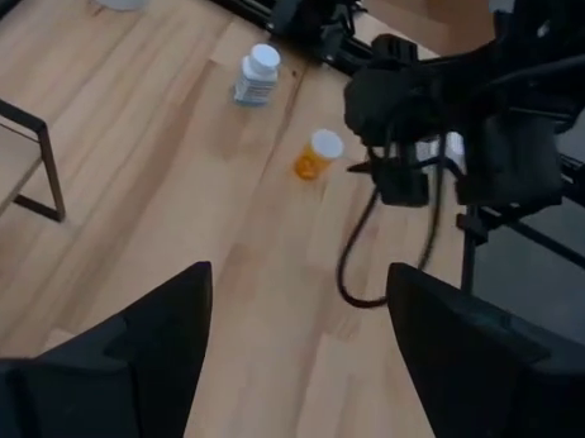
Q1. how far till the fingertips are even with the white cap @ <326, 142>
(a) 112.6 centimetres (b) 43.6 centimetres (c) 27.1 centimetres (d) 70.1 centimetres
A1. b

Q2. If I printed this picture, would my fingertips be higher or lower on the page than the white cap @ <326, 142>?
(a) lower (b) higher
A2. a

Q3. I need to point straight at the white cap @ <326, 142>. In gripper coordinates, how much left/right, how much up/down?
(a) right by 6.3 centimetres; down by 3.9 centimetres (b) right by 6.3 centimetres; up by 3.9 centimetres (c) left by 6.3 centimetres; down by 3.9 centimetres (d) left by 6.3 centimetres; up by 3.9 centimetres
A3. a

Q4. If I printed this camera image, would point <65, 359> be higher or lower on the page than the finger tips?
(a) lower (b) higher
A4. a

